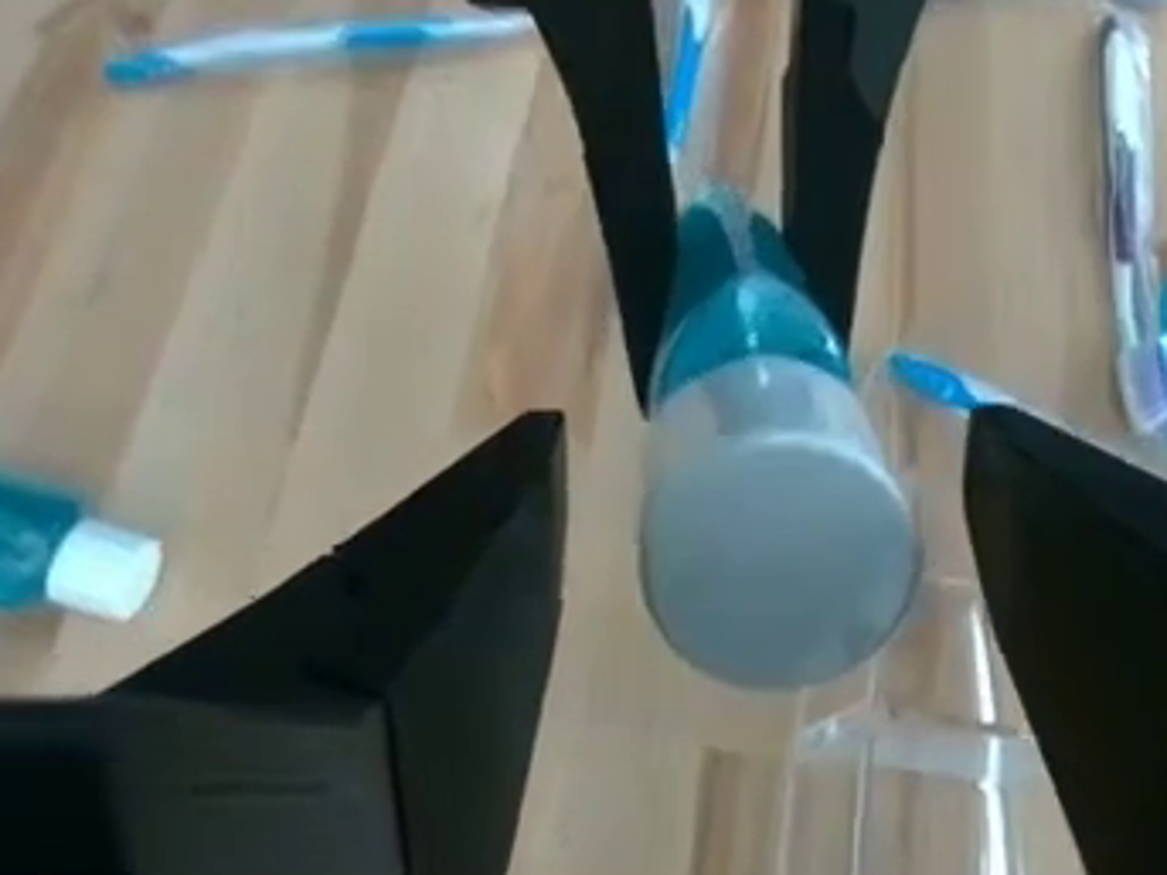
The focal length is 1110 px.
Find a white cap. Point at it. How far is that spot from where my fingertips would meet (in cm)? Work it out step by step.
Where the fingertips would meet: pixel (793, 464), depth ~ 10.9 cm
White cap: pixel (103, 570), depth ~ 28.7 cm
Forward = object depth - fingertip depth = 28.7 - 10.9 = 17.8 cm
Right of the fingertips ~ -16.2 cm
Down from the fingertips ~ 5.8 cm
Straight-line distance = sqrt(forward**2 + right**2 + down**2) = sqrt(17.8**2 + (-16.2)**2 + 5.8**2) = 24.8 cm
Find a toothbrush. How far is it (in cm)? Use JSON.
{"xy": [331, 42], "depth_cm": 39.4}
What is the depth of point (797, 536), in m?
0.087
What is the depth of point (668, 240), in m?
0.140
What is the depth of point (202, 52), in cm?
38.3
